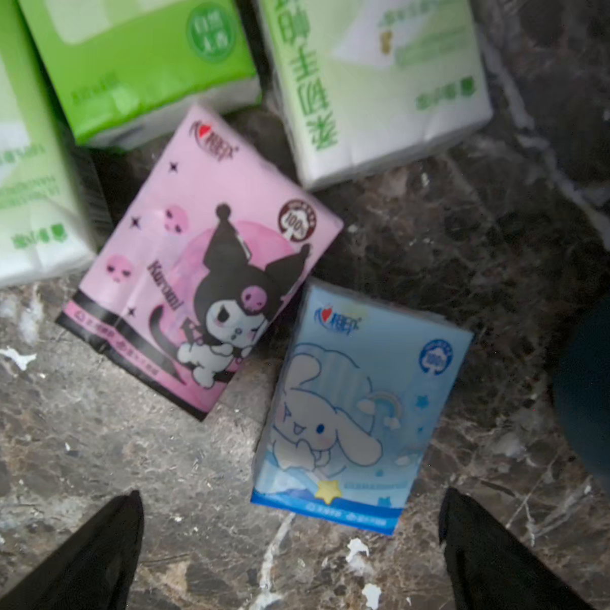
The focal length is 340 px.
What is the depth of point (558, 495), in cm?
14.9
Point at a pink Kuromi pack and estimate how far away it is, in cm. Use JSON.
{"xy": [219, 240], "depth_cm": 9.5}
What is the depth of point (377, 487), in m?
0.106
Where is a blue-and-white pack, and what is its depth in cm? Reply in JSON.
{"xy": [368, 375], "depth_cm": 9.8}
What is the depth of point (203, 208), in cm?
9.5
